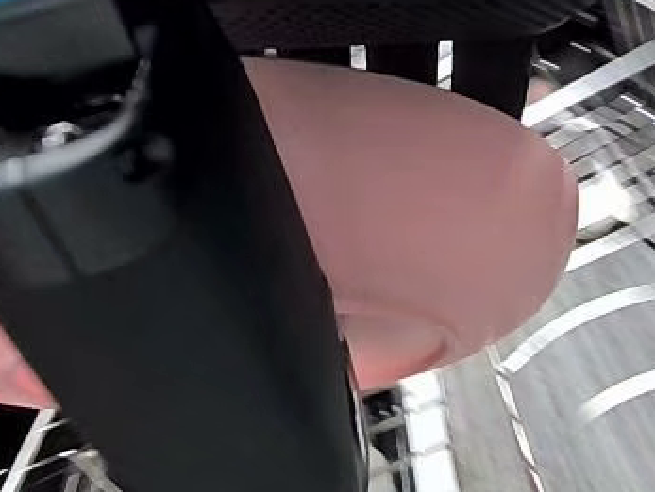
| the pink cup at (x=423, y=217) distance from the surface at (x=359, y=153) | 16 mm |
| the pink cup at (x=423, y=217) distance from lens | 90 mm |
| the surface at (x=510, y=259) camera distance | 97 mm |
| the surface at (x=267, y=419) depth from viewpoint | 65 mm |
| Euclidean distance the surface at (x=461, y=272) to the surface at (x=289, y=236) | 45 mm |
